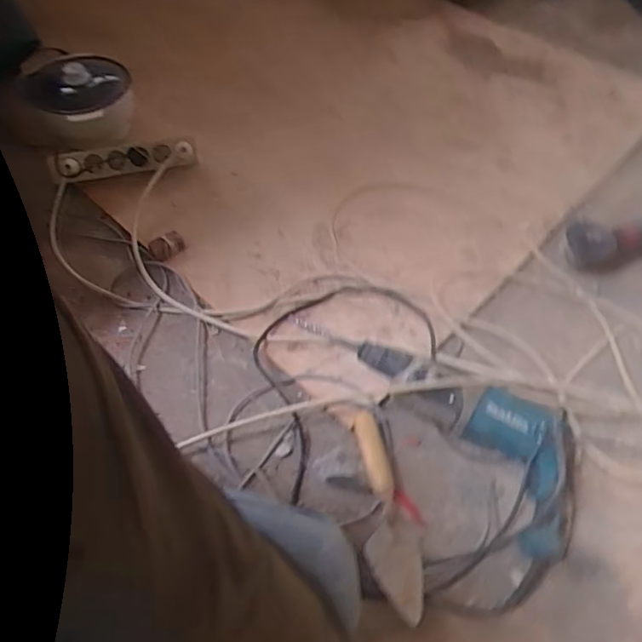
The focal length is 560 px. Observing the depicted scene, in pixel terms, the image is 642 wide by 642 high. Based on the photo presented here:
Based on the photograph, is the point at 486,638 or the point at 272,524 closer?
the point at 272,524

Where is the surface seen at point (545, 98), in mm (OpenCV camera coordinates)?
(534, -530, 1331)

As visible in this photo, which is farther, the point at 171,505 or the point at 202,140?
the point at 202,140

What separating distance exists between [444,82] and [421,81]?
57mm

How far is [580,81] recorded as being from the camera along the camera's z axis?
1324 millimetres

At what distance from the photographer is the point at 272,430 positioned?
2.747 feet

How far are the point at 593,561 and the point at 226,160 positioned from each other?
1.128 meters

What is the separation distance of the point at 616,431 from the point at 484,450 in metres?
0.195

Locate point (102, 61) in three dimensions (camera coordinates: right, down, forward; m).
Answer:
(-0.456, -0.542, 1.169)

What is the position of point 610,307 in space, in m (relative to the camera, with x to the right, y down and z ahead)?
(0.508, -0.023, 0.981)

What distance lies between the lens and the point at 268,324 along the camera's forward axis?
0.932 m

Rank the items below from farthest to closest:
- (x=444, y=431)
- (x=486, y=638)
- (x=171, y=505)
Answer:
(x=444, y=431) → (x=486, y=638) → (x=171, y=505)

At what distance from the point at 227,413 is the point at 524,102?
1040 mm

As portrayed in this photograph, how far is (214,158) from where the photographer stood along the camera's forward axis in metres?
1.378

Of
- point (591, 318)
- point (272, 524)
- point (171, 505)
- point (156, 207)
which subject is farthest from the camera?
point (156, 207)

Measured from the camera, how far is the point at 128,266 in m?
0.996

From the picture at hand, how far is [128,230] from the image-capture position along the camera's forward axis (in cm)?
110.5

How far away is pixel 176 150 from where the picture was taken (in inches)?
43.58

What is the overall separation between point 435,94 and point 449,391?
2.828ft

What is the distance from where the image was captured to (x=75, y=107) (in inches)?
43.34

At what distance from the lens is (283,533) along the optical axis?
491 millimetres

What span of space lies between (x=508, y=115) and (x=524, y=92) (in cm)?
6.3

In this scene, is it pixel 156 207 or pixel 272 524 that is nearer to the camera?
pixel 272 524
